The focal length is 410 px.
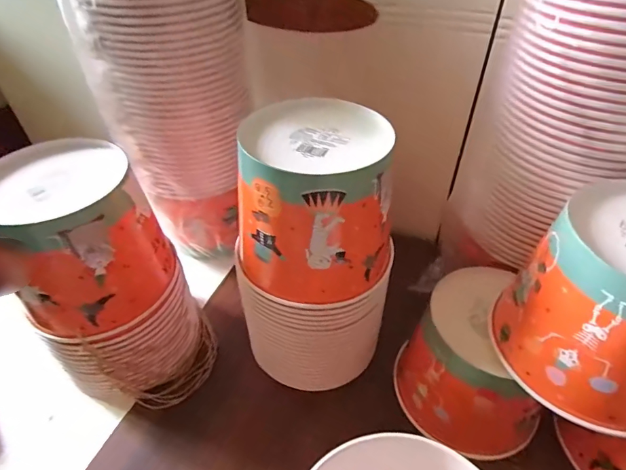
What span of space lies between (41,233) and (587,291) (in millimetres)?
399

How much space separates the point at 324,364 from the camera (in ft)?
1.61

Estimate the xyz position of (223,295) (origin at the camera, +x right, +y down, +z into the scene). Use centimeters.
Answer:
(-13.2, 8.9, 60.3)

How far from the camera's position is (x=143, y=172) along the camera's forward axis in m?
0.52

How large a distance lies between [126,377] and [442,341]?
1.115ft

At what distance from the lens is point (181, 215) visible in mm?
547

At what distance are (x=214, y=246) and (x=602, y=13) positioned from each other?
0.50m

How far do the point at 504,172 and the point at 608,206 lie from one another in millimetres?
112

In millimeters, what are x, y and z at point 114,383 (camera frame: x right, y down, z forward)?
(-218, 163, 448)

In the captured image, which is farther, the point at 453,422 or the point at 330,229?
the point at 453,422

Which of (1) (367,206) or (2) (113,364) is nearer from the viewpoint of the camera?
(1) (367,206)

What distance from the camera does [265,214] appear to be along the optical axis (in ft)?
1.10

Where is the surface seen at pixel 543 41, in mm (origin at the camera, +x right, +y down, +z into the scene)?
(184, -155, 325)

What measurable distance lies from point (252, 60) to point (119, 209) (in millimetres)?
296

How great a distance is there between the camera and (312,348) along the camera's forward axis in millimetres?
483

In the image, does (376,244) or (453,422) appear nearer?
(376,244)

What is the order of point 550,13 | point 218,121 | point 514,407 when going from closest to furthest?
1. point 550,13
2. point 514,407
3. point 218,121

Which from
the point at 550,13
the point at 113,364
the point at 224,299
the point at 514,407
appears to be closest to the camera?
the point at 550,13

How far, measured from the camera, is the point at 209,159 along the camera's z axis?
0.52 meters

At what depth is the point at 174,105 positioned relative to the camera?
43.1cm

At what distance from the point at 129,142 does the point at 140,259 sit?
7.29 inches

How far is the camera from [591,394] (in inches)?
11.91

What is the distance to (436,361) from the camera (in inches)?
15.26
